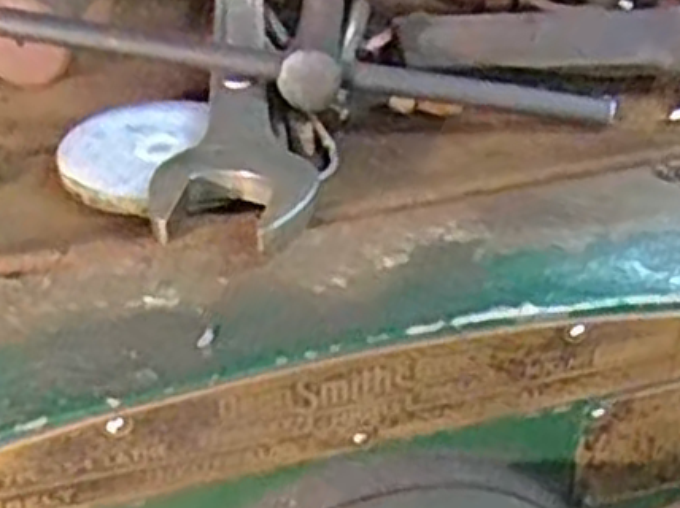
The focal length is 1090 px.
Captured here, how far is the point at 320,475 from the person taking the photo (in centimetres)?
36.5

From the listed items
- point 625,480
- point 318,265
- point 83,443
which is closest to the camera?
point 83,443

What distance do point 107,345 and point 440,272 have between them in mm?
111

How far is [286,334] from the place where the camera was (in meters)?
0.34

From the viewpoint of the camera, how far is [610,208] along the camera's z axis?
392 mm

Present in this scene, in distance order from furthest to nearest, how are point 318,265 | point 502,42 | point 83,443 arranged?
point 502,42
point 318,265
point 83,443

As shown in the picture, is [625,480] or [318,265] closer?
[318,265]

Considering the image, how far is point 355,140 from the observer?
0.45 meters

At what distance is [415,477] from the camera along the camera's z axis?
37.0 cm

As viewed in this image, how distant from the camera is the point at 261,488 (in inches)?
14.31

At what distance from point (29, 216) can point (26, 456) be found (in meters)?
0.11

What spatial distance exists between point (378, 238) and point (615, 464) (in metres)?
0.13

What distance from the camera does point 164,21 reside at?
1.773 ft

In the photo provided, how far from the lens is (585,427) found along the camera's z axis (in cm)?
39.2

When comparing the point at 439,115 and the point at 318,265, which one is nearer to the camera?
the point at 318,265

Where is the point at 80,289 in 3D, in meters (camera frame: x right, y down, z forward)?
(-0.084, 0.012, 0.356)

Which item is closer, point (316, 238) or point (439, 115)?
point (316, 238)

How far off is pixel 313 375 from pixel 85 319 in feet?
0.24

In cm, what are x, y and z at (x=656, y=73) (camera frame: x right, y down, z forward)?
(13.5, -7.7, 46.3)

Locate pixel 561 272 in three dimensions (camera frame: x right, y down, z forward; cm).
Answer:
(7.5, 0.6, 36.8)

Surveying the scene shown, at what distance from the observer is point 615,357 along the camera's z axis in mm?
374

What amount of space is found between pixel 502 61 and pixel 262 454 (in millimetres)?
211

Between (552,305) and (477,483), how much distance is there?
0.07 metres
